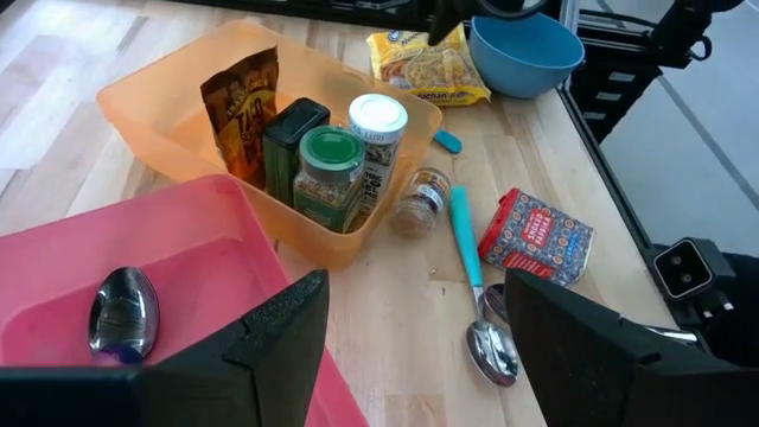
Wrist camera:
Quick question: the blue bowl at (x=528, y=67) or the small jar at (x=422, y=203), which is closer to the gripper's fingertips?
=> small jar
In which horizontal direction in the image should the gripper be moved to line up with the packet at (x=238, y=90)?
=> left
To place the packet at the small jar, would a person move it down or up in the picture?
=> down
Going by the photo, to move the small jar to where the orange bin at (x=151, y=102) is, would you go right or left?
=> left
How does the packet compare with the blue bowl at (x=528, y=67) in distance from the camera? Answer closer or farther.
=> closer
